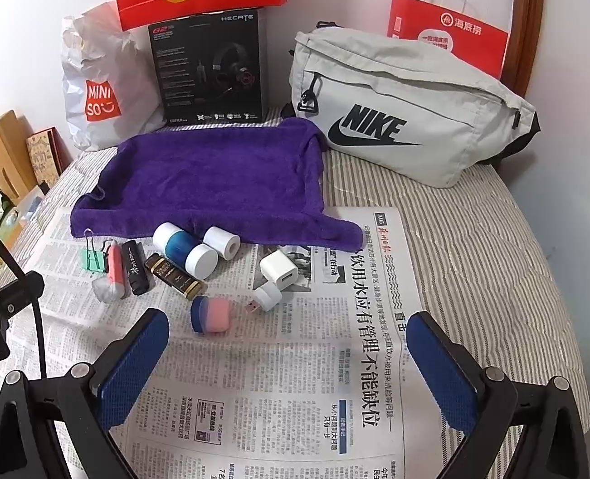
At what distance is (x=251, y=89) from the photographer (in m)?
0.468

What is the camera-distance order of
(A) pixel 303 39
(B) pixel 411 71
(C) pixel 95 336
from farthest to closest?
(A) pixel 303 39
(B) pixel 411 71
(C) pixel 95 336

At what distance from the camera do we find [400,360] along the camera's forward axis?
229mm

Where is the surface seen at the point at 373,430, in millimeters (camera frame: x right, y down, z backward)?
(68, 163, -190)

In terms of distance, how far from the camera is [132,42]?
1.207 ft

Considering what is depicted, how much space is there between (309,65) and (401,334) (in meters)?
0.400

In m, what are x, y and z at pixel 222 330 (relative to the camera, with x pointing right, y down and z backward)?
(-0.066, 0.084, -0.243)

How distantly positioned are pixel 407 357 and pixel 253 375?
0.463 ft

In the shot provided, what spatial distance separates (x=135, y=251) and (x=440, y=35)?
58.9 centimetres

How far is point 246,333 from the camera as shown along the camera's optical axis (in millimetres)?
250

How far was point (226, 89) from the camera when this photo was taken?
464 mm

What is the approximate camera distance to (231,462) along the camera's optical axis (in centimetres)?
17.1

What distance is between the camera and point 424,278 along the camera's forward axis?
29.2 centimetres

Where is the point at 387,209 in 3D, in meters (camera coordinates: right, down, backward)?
(0.121, -0.039, -0.349)

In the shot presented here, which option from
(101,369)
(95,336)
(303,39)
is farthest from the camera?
(303,39)

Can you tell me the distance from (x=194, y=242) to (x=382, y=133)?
29.9 cm

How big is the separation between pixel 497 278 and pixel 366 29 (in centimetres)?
51.0

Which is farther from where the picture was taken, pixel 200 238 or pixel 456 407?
pixel 200 238

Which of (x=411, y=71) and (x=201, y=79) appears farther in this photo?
(x=201, y=79)

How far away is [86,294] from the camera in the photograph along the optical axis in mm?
265

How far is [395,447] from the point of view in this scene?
0.178 meters

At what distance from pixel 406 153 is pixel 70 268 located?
1.669 ft

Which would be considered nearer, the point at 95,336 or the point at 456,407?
the point at 456,407
